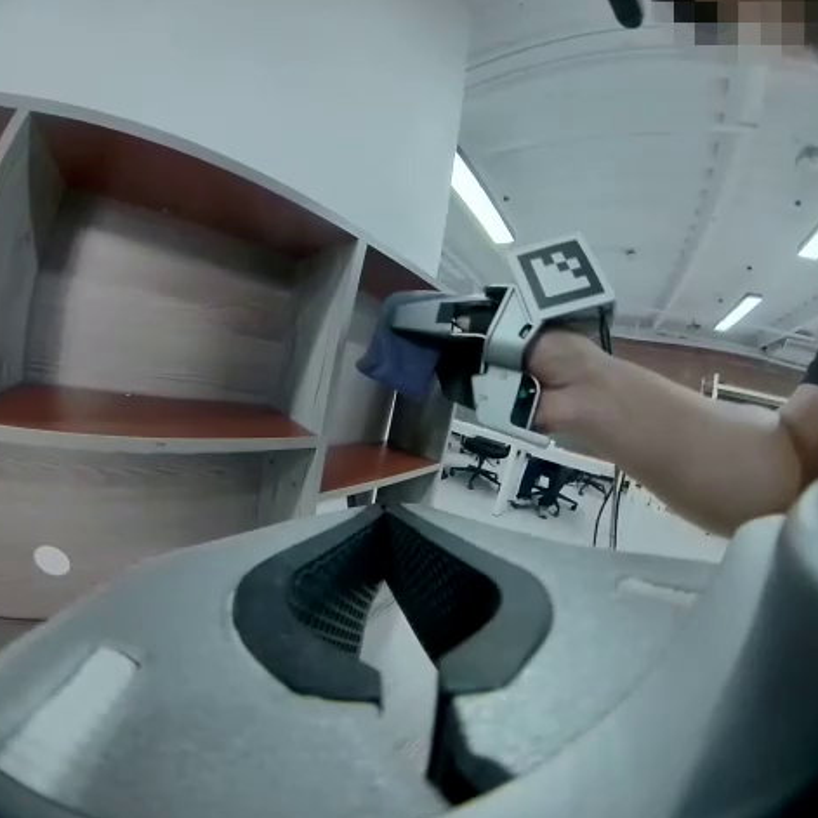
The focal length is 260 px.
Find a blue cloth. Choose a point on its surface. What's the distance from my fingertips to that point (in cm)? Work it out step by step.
Where the fingertips would meet: at (407, 497), depth ~ 11.0 cm
Blue cloth: at (402, 363), depth ~ 25.2 cm
Ahead = object depth - fingertip depth = 25.2 - 11.0 = 14.2 cm
Right of the fingertips ~ 0.4 cm
Down from the fingertips ~ -6.6 cm
Straight-line distance = sqrt(ahead**2 + right**2 + down**2) = sqrt(14.2**2 + 0.4**2 + (-6.6)**2) = 15.7 cm
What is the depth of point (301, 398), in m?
0.28
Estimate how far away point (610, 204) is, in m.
1.66
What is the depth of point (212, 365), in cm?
27.8
